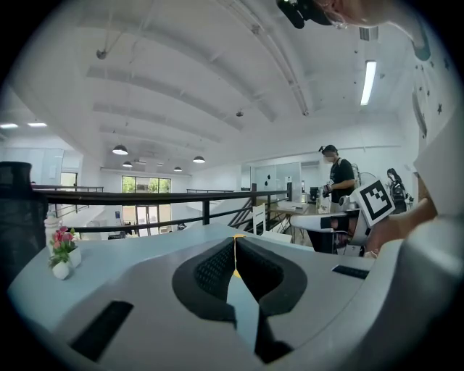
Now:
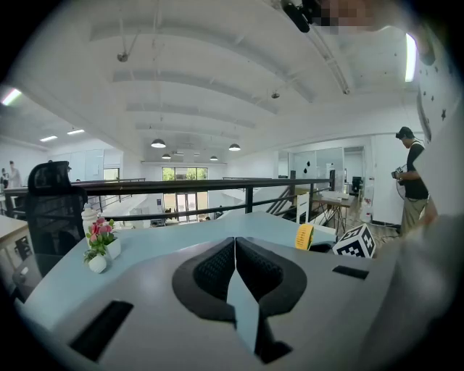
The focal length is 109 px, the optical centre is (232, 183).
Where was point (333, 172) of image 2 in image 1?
[290, 184]
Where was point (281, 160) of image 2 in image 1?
[244, 173]
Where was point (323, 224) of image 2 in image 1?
[282, 232]
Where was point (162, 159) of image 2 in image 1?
[122, 167]
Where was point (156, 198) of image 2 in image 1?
[115, 210]
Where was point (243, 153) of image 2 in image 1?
[207, 166]
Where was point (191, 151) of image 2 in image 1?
[154, 161]
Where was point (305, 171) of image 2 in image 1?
[266, 183]
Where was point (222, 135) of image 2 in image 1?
[188, 146]
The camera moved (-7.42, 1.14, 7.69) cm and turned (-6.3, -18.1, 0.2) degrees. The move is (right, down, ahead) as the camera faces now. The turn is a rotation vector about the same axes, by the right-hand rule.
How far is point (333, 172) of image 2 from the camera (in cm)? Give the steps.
In image 1: (290, 184)
Lens distortion: too large to triangulate
Estimated depth ≈ 241.0 cm
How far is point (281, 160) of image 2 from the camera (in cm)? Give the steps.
In image 1: (244, 173)
Lens distortion: small
Without the rotation = (244, 173) rotated by (6.3, 18.1, -0.2) degrees = (282, 159)
Parallax in x = 282 − 281 = 1 px, too small to triangulate
Estimated depth ≈ 537.8 cm
